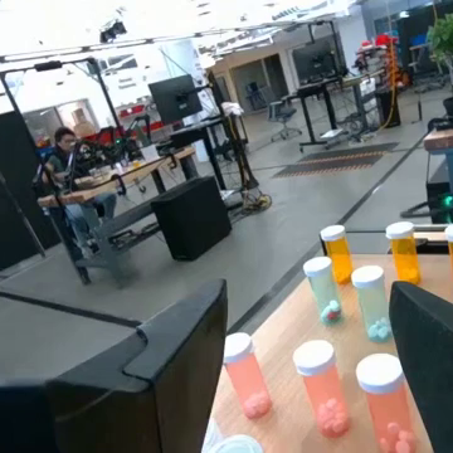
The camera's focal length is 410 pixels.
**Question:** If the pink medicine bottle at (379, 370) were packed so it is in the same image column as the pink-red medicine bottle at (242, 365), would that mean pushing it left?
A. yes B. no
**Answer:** A

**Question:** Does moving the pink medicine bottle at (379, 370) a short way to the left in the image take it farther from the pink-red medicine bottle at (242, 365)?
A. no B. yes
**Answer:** A

